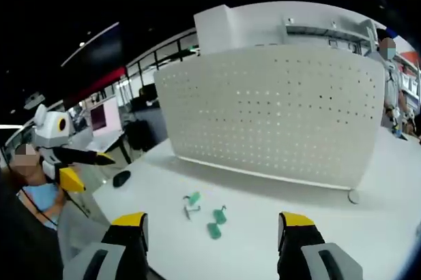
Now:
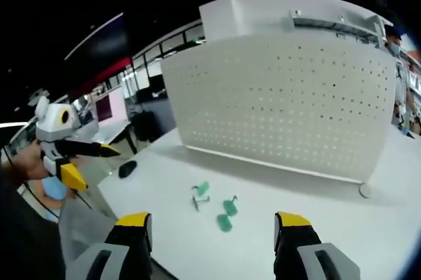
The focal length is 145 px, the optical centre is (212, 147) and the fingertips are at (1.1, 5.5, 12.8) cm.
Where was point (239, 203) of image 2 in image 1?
[227, 212]
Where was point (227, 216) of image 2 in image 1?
[217, 224]
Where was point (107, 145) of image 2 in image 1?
[102, 153]
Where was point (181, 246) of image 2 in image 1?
[173, 252]
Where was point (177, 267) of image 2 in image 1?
[171, 272]
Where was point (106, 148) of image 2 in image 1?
[102, 156]
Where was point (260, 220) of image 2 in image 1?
[250, 228]
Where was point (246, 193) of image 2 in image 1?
[234, 202]
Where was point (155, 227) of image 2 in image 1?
[151, 228]
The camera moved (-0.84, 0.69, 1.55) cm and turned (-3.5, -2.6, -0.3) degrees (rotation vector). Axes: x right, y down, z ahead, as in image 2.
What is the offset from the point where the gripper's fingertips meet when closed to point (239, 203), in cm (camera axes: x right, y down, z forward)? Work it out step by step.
Match in image 1: (227, 212)
Lens distortion: small
With the camera's turn undone = (227, 212) rotated by (3.5, 2.6, 0.3) degrees = (233, 202)
Disparity in x = 233 - 239 = -6 px, too small to triangulate
Depth ≈ 32.5 cm
Right of the camera ≈ 6.4 cm
Down from the camera ≈ 13.4 cm
From the fingertips = (right, down, depth) - fingertips = (6.4, 13.4, 32.5) - (1.1, 5.5, 12.8) = (5.3, 7.9, 19.7) cm
Would the fingertips close on that exact spot? no
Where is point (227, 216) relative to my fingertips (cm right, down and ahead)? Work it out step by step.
Match in image 1: (217, 224)
Lens distortion: small
With the camera's turn undone = (217, 224) rotated by (3.5, 2.6, 0.3) degrees = (223, 213)
Disparity in x = 223 - 227 = -4 px, too small to triangulate
Depth ≈ 29.9 cm
Right of the camera ≈ 3.3 cm
Down from the camera ≈ 15.5 cm
From the fingertips = (right, down, depth) - fingertips = (3.3, 15.5, 29.9) - (1.1, 5.5, 12.8) = (2.2, 10.0, 17.1) cm
Would the fingertips close on that exact spot? no
